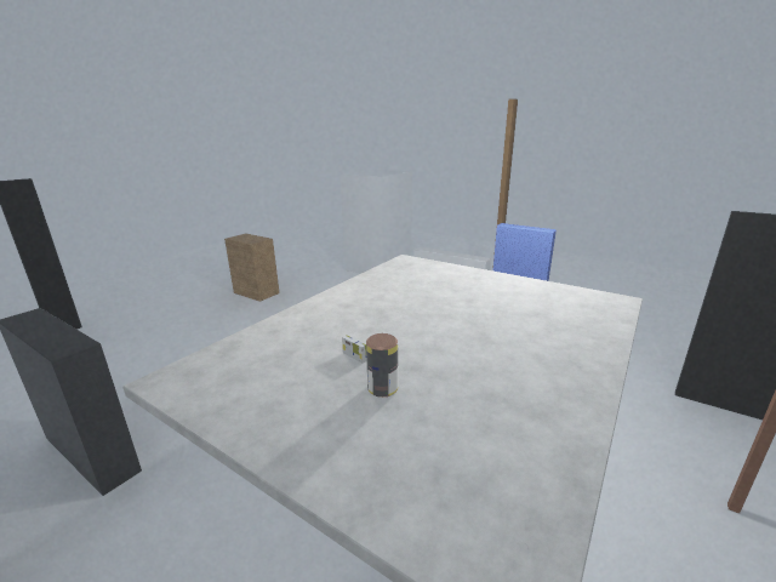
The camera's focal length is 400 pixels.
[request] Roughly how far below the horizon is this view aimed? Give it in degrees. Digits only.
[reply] 22
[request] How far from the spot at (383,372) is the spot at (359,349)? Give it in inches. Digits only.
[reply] 6.1
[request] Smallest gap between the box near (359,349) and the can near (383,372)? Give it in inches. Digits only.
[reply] 3.2
